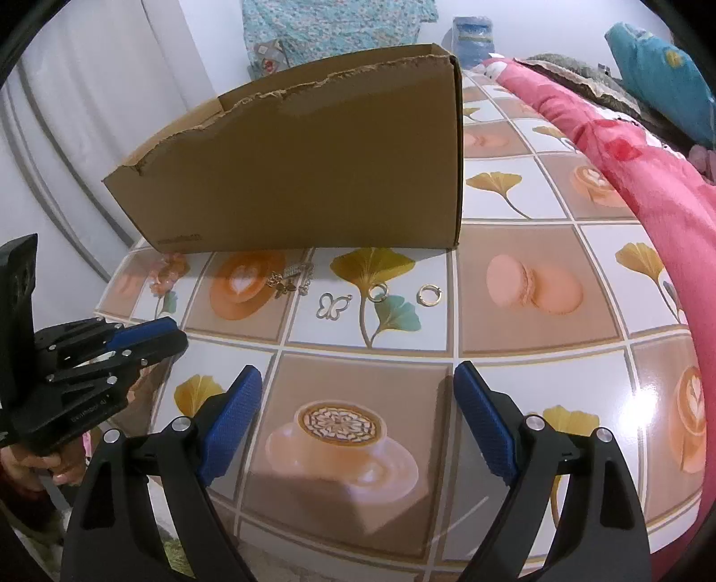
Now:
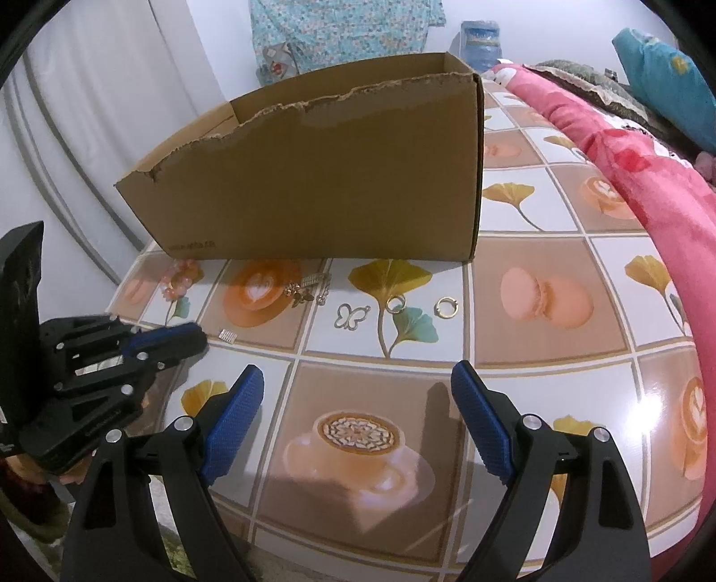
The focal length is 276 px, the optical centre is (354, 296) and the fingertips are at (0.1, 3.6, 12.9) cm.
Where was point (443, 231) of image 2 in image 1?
[426, 218]
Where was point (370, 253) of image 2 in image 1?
[353, 241]
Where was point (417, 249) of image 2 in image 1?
[400, 237]
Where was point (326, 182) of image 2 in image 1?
[306, 170]
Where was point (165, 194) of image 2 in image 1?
[151, 188]
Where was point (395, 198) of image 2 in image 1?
[375, 184]
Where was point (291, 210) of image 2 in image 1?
[272, 198]
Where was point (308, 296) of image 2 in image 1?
[290, 287]
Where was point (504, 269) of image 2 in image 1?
[490, 257]
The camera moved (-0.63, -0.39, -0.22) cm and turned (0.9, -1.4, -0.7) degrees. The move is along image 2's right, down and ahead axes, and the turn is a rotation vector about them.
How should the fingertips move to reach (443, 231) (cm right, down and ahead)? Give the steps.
Same point in image 1: (426, 218)
Lens distortion: small
With the camera's turn undone = (426, 218) rotated by (-0.9, 1.4, 0.7) degrees = (434, 223)
Parallax in x = 434 - 443 = -9 px, too small to triangulate
Estimated depth ≈ 14.8 cm
Right of the camera ≈ 5.0 cm
Down from the camera ≈ -3.7 cm
Offset = (right, down, depth) - fingertips = (5.0, -3.7, 14.8) - (0.1, 3.6, 12.9) = (4.9, -7.3, 1.9) cm
If I closed now, would that point be between the fingertips? no
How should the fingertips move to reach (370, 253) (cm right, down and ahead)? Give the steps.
Same point in image 1: (353, 241)
Lens distortion: small
With the camera's turn undone = (353, 241) rotated by (-0.9, 1.4, 0.7) degrees = (360, 246)
Parallax in x = 360 - 370 = -10 px
Pixels from centre = 360 - 354 = 6 px
Depth = (focal length · move right - pixels from centre · move ahead) / parallax = (276 · (-0.63) - 6 · (-0.22)) / (-10) = (-173.88 - (-1.32)) / (-10) = -172.56 / (-10) = 17.3 cm
Right of the camera = (x - centre x) · depth / focal length = (370 - 354) · 17.3 / 276 = 1.0 cm
Down from the camera = (y - centre y) · depth / focal length = (253 - 296) · 17.3 / 276 = -2.7 cm
Offset = (right, down, depth) - fingertips = (1.0, -2.7, 17.3) - (0.1, 3.6, 12.9) = (0.9, -6.3, 4.4) cm
If I closed now, would that point be between the fingertips? no
